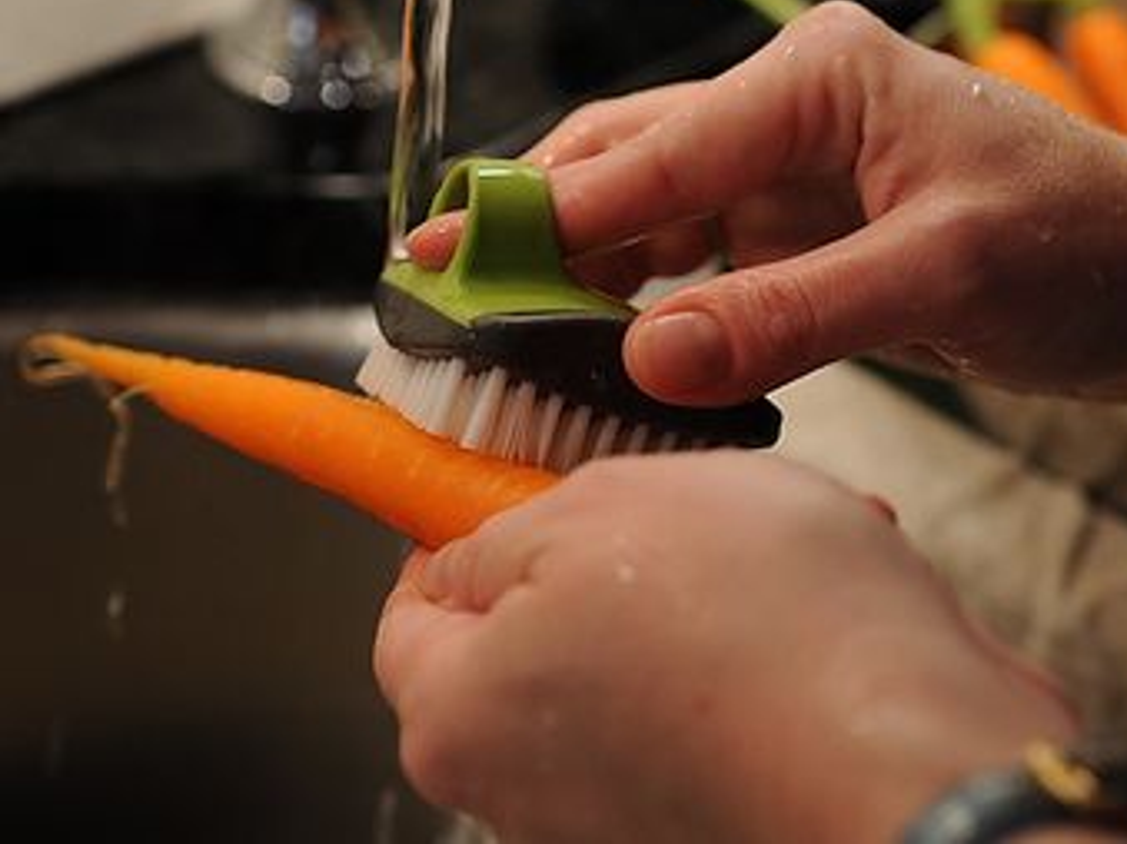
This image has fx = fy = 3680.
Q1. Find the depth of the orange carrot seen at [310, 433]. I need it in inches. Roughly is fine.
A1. around 30 in

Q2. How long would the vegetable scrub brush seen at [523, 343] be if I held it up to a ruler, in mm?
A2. around 78 mm

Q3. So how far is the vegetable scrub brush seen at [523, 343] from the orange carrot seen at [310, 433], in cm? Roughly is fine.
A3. around 7 cm

